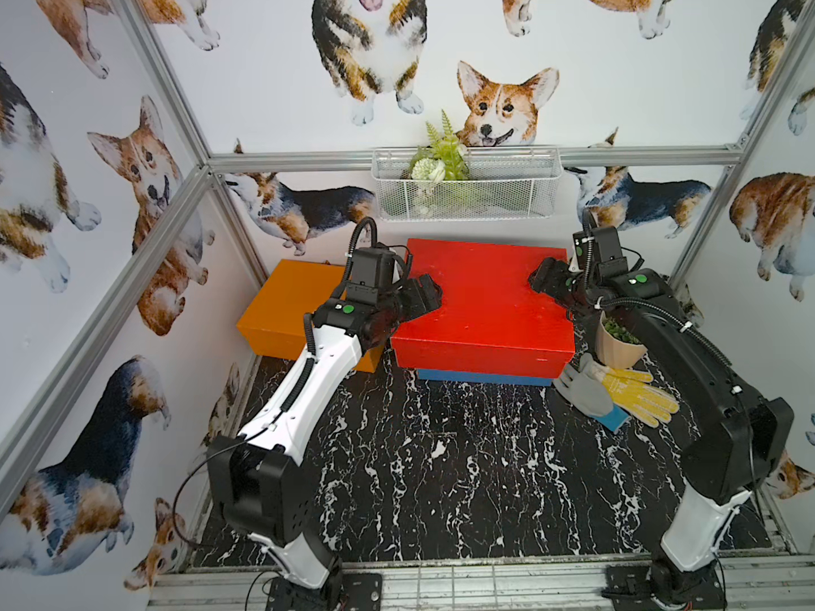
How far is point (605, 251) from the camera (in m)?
0.64
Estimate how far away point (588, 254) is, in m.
0.65
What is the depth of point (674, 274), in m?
1.23
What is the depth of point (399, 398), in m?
1.02
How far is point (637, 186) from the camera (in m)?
1.04
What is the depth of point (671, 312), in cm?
56.2
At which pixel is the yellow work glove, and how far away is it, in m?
(625, 389), 1.019 m
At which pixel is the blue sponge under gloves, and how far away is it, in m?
(616, 417), 0.974 m
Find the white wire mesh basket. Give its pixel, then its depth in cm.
(520, 182), 85.7 cm
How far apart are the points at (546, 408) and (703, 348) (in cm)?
51.1
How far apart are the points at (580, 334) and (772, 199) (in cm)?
50.7
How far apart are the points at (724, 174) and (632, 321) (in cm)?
67.9
